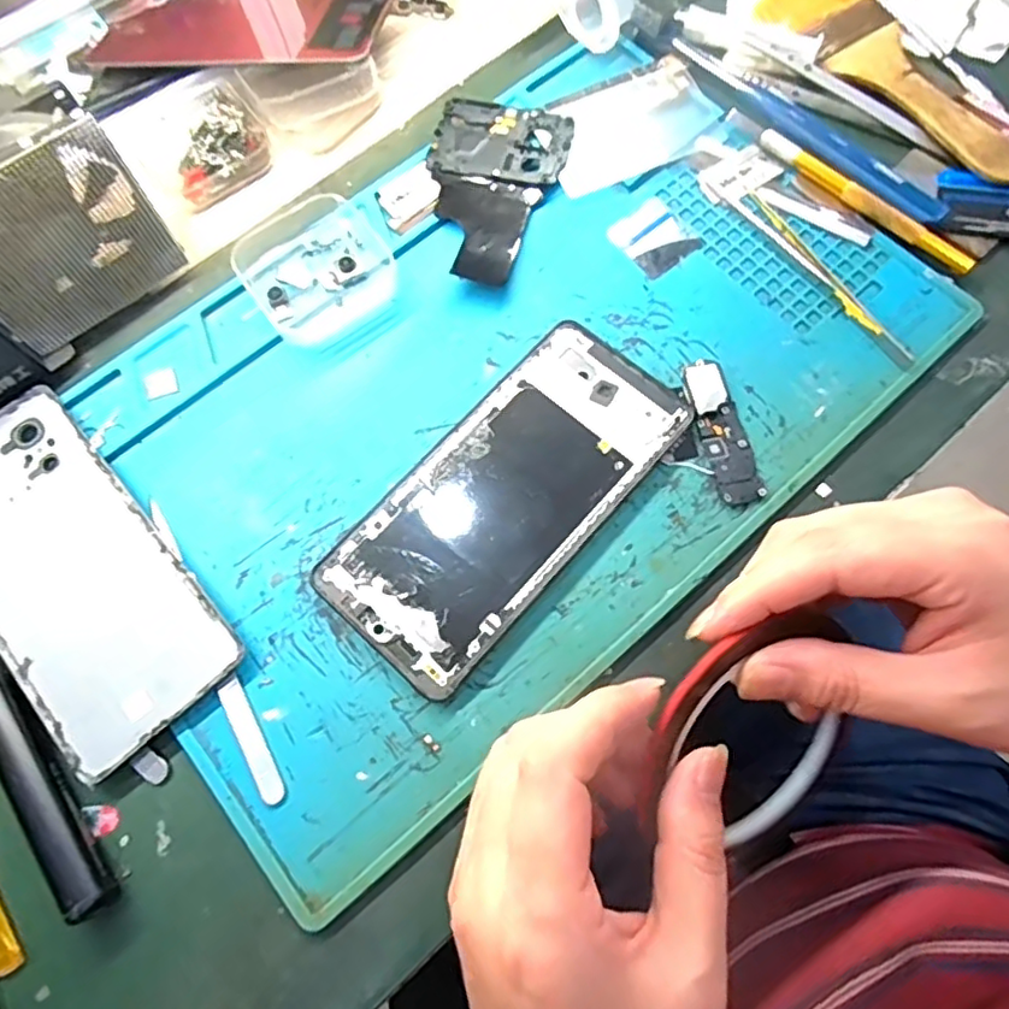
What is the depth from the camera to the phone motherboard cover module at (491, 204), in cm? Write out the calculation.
Opposite edges: (517, 108), (461, 278)
Physical size parallel to the image plane ≈ 8.8 cm
Size in pixels = √((517 − 461)² + (278 − 108)²) = 179 px
Focal length ≈ 680 px
Depth = focal length × physical size ÷ size in pixels = 680 × 8.8 ÷ 179 = 33.4 cm
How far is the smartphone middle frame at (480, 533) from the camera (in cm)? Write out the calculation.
Opposite edges: (640, 368), (371, 645)
Physical size parallel to the image plane ≈ 16.2 cm
Size in pixels = √((640 − 371)² + (645 − 368)²) = 386 px
Depth = focal length × physical size ÷ size in pixels = 680 × 16.2 ÷ 386 = 28.5 cm
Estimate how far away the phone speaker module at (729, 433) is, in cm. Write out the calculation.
Opposite edges: (693, 362), (748, 504)
Physical size parallel to the image plane ≈ 6.5 cm
Size in pixels = √((748 − 693)² + (504 − 362)²) = 152 px
Depth = focal length × physical size ÷ size in pixels = 680 × 6.5 ÷ 152 = 29.1 cm
